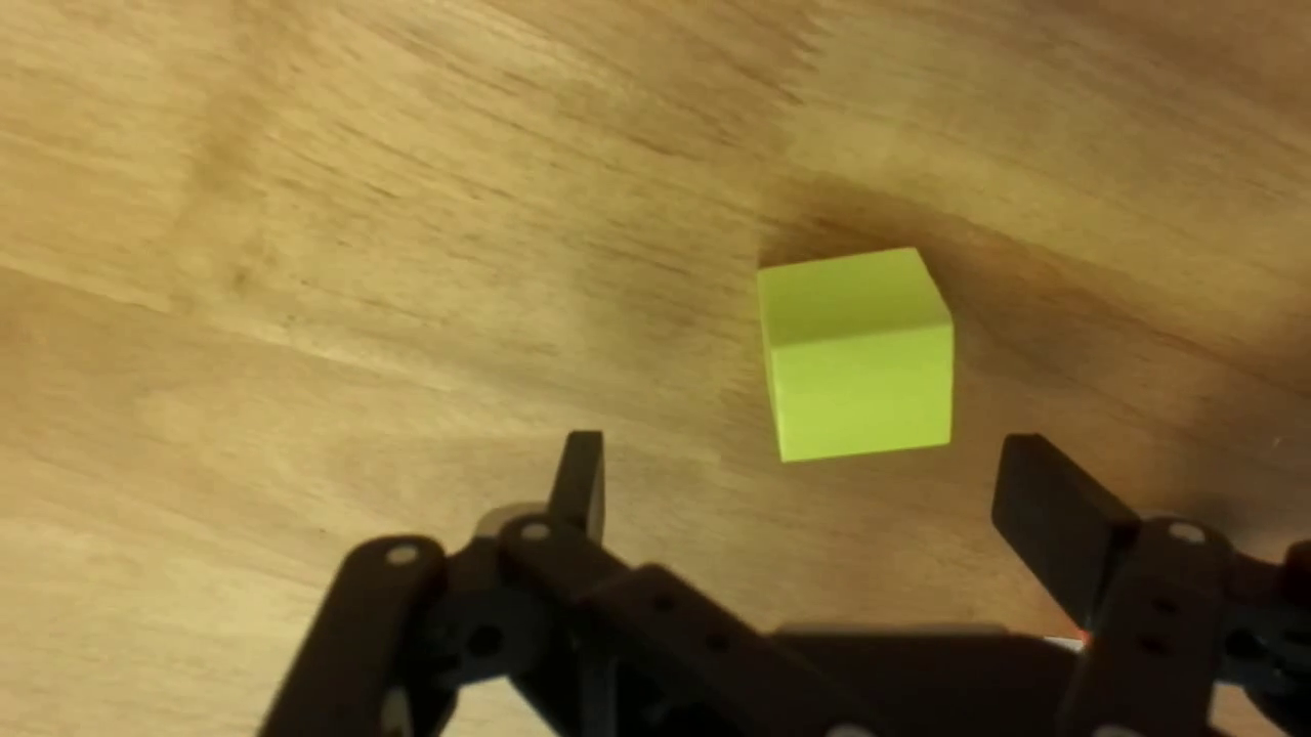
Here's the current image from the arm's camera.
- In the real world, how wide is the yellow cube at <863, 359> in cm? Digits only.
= 3.5
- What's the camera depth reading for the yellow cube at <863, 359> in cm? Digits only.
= 14.0
